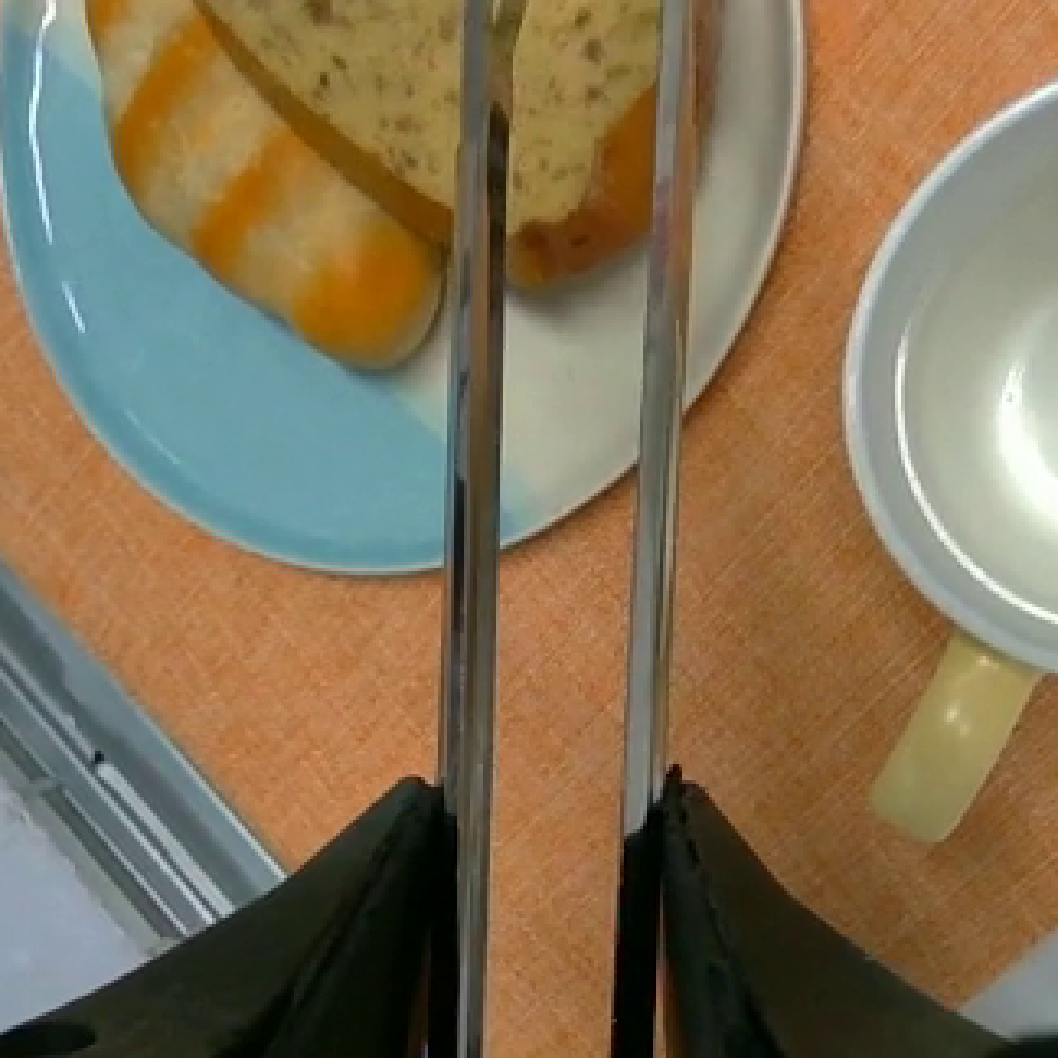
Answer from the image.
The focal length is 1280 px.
Placing a thin print of this photo face down on a lightbox and looking down through the paper, which side would the plate at (302, 458) appear on: right or left?
Options: left | right
right
Relative to the yellow handle, is the camera's pointing error a leftward one?
Options: yes | no
yes
